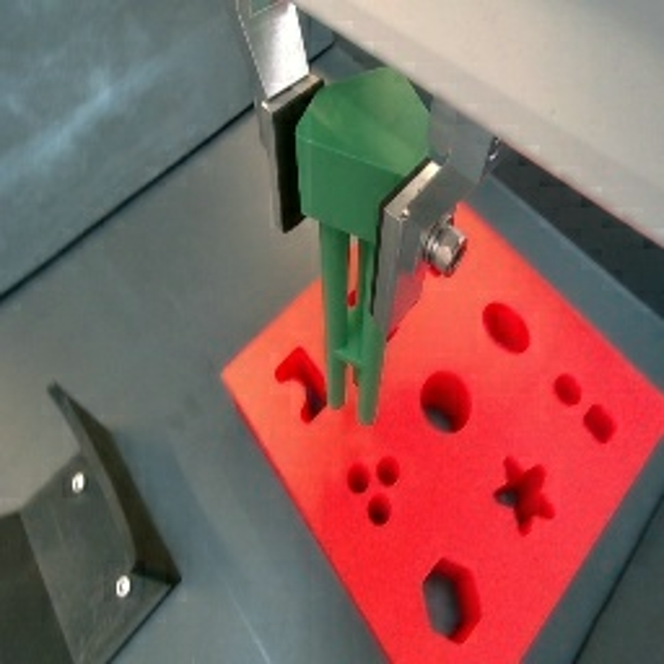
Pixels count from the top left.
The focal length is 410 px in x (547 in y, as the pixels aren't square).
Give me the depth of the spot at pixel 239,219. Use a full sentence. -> Measured from the camera, the spot at pixel 239,219 is 42.5cm away.
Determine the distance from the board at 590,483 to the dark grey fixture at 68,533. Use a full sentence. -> The estimated distance from the dark grey fixture at 68,533 to the board at 590,483 is 37.6cm.
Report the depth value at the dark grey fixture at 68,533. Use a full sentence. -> Along the camera's viewing axis, the dark grey fixture at 68,533 is 30.9cm out.
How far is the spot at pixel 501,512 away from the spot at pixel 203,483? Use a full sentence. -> The actual distance between the spot at pixel 501,512 and the spot at pixel 203,483 is close to 22.2cm.
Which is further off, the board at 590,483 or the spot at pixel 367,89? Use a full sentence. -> From the camera's viewpoint, the farther of the board at 590,483 and the spot at pixel 367,89 is the board at 590,483.
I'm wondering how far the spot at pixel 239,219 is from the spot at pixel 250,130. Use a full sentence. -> The spot at pixel 250,130 and the spot at pixel 239,219 sit about 10.1cm from each other.
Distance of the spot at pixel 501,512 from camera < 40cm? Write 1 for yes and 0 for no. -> 1
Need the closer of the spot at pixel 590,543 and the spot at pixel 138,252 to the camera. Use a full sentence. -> Comparing the spot at pixel 590,543 and the spot at pixel 138,252, the smaller distance from the camera belongs to the spot at pixel 590,543.
